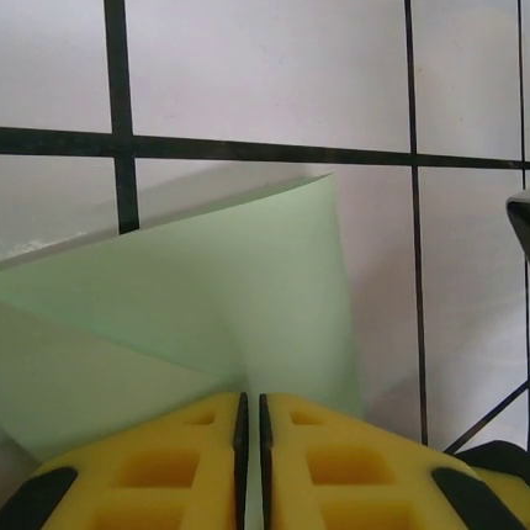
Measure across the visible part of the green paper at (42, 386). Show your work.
True size ≈ 1.8 cm
Edge pixels: (22, 444), (63, 327)
Apparent size = √((63 − 22)² + (444 − 327)²) = 124 px
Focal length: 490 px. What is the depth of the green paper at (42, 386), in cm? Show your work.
Distance = focal length × true size / apparent size = 490 × 1.8 / 124 = 7.1 cm
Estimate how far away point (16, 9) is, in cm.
7.1
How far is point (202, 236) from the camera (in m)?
0.10
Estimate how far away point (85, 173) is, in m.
0.08
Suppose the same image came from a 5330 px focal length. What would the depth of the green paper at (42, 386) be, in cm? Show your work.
Distance = focal length × true size / apparent size = 5330 × 1.8 / 124 = 77.4 cm
